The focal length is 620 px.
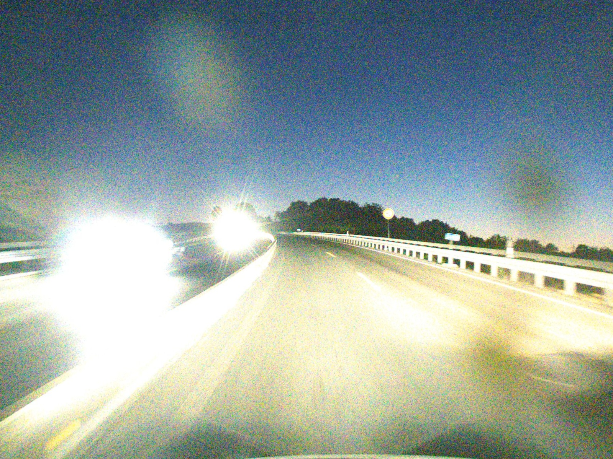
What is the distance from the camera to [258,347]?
792 cm

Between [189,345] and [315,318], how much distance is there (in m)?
3.00

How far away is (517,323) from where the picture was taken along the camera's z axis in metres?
10.1

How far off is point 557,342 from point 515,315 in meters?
2.58

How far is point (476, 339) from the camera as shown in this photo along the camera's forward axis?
857cm

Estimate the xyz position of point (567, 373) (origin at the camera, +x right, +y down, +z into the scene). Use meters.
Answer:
(2.78, 1.47, 6.48)

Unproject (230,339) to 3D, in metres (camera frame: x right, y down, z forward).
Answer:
(-1.02, 1.42, 8.38)

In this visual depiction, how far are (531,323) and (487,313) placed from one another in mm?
1168

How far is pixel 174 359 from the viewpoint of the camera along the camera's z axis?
22.7ft

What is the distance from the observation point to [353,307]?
11.9 meters

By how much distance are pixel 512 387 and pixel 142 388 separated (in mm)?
3444

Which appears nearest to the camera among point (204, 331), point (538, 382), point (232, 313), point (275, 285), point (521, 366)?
point (538, 382)

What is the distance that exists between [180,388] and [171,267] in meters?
17.4

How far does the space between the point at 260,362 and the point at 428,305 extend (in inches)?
237

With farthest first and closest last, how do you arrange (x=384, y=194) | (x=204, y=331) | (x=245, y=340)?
1. (x=384, y=194)
2. (x=204, y=331)
3. (x=245, y=340)

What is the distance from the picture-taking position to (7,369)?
22.3 feet

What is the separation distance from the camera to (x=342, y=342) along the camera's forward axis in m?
8.31

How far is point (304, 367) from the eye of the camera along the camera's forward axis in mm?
6795

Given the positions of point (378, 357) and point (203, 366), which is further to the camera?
point (378, 357)

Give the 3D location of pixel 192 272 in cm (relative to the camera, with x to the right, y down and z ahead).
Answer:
(-374, 136, 2052)

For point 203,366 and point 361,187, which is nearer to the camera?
point 203,366

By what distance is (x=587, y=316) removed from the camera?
35.5 feet

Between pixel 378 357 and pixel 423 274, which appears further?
pixel 423 274
